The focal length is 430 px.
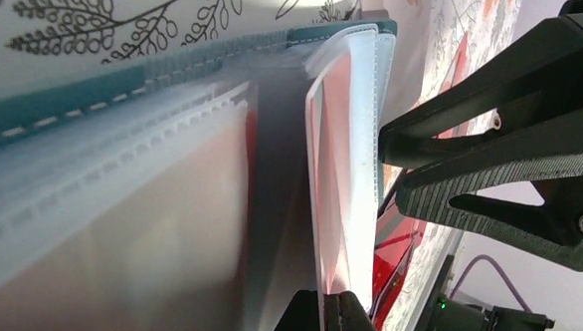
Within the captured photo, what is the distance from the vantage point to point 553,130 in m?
0.12

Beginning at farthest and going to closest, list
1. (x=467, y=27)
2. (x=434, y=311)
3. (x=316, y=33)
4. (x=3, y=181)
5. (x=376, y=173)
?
(x=434, y=311), (x=467, y=27), (x=376, y=173), (x=316, y=33), (x=3, y=181)

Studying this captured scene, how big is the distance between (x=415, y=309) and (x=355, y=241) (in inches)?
14.03

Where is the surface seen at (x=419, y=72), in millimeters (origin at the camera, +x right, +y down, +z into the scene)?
(58, -42, 190)

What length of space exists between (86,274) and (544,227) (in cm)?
14.2

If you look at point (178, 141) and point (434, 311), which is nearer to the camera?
point (178, 141)

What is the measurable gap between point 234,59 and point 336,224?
0.185ft

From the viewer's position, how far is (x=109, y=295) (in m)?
0.07

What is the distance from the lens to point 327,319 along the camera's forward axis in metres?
0.08

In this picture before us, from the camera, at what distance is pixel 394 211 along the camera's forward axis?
0.22 m

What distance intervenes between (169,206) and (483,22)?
1.022ft

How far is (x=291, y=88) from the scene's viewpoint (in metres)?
0.09

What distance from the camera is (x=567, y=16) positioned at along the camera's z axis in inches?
5.73

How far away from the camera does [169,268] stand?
0.244 feet

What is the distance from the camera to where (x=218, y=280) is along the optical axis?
88mm

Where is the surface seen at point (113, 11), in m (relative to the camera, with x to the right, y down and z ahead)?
(-0.022, -0.019, 0.055)

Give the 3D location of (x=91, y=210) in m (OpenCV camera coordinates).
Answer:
(-0.026, 0.006, 0.058)

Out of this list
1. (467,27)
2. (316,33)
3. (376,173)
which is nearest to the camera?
(316,33)

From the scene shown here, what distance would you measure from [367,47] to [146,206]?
0.07m

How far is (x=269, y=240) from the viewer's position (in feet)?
0.33

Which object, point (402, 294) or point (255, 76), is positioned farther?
point (402, 294)

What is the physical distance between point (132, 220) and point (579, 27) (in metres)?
0.15

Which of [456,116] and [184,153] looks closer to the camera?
[184,153]
